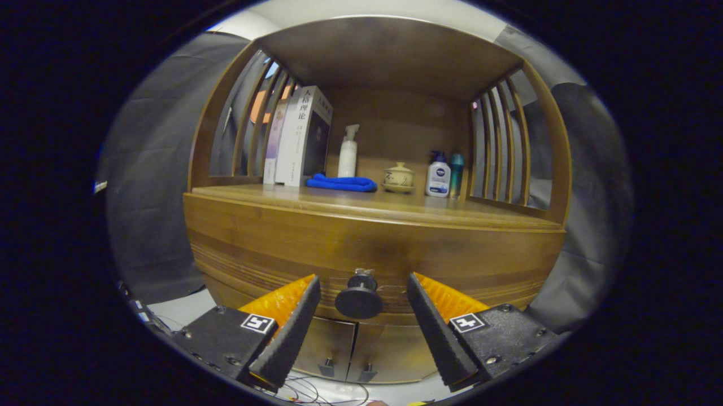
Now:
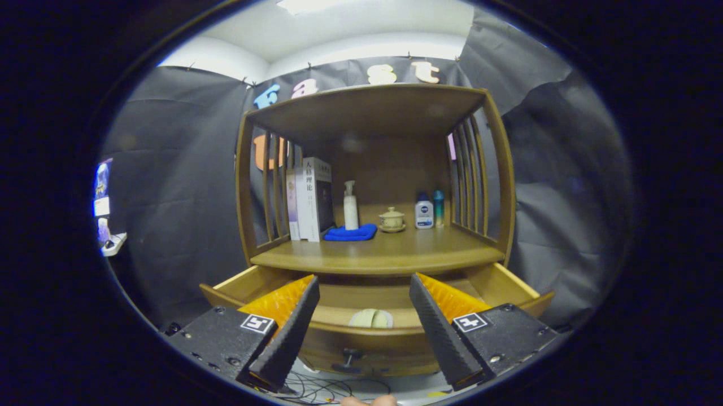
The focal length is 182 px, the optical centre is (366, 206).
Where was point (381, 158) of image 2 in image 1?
[395, 108]
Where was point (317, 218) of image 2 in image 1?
[302, 155]
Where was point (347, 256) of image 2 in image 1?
[334, 204]
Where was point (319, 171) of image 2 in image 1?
[318, 104]
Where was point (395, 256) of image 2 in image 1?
[414, 207]
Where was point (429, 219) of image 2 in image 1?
[444, 185]
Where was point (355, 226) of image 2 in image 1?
[350, 175]
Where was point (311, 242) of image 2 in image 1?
[288, 187]
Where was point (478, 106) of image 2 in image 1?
[516, 69]
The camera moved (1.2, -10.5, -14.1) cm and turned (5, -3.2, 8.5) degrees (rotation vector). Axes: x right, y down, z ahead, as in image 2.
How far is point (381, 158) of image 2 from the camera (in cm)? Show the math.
In image 1: (395, 108)
Lens distortion: too large to triangulate
Estimated depth ≈ 62.6 cm
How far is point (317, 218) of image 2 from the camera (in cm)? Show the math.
In image 1: (302, 155)
Lens distortion: too large to triangulate
Estimated depth ≈ 49.6 cm
